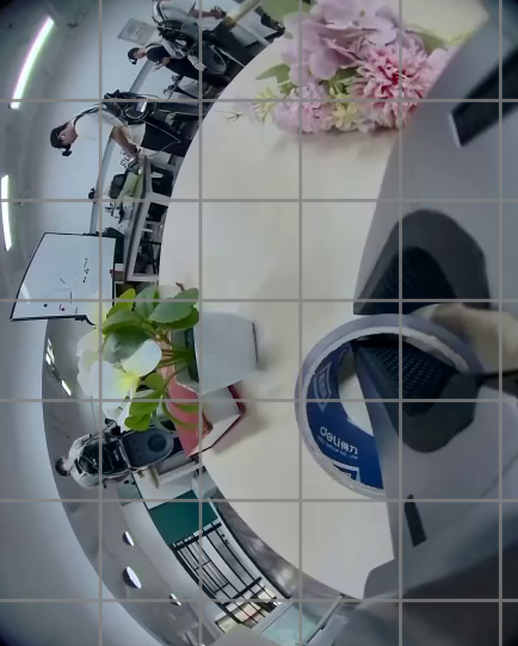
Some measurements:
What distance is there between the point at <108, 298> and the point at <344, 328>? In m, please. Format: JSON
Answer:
{"answer_m": 1.920}
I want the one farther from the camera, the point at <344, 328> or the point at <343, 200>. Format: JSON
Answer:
{"answer": "point at <343, 200>"}
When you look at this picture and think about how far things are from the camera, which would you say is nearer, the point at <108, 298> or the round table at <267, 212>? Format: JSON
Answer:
{"answer": "round table at <267, 212>"}
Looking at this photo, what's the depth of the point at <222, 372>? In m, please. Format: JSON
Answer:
{"answer_m": 0.152}
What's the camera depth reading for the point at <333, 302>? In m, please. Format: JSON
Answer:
{"answer_m": 0.128}
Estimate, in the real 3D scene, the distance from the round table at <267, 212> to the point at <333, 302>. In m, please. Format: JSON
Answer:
{"answer_m": 0.118}
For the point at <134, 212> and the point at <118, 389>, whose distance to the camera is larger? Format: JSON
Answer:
{"answer": "point at <134, 212>"}
